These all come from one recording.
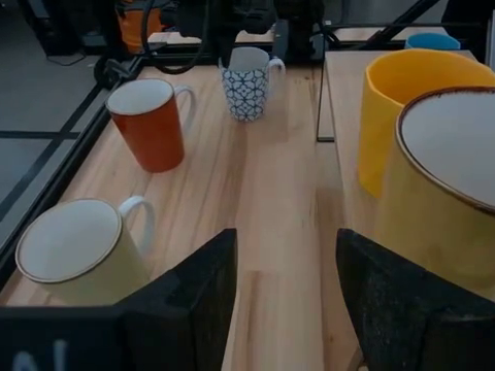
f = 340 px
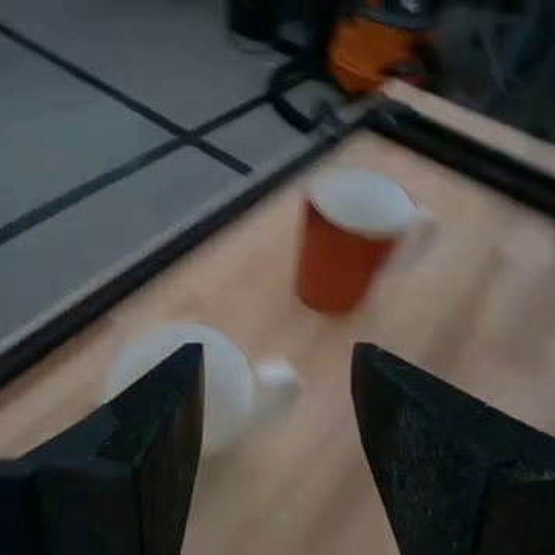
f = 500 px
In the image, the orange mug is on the right.
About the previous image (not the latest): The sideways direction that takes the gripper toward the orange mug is left.
